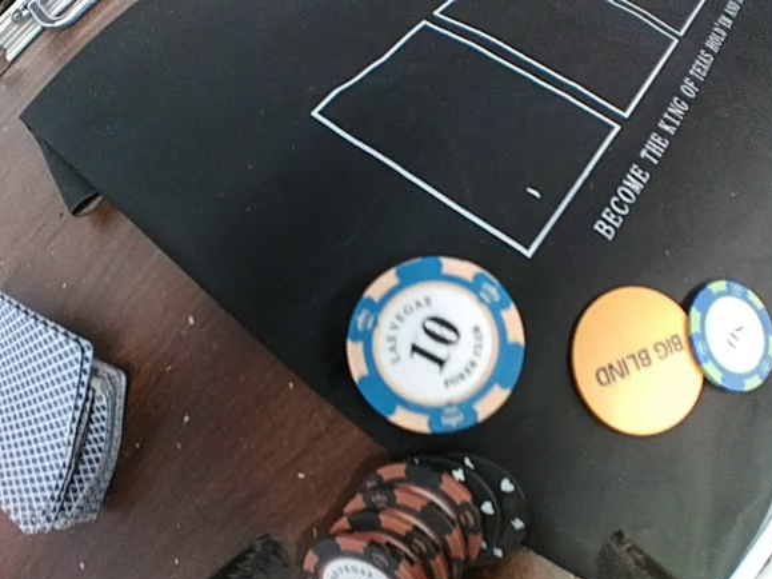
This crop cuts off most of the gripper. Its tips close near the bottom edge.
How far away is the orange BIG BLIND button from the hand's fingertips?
86 millimeters, roughly.
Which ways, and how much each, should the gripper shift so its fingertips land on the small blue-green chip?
100 millimeters to the right, 31 millimeters up and 60 millimeters forward to get there.
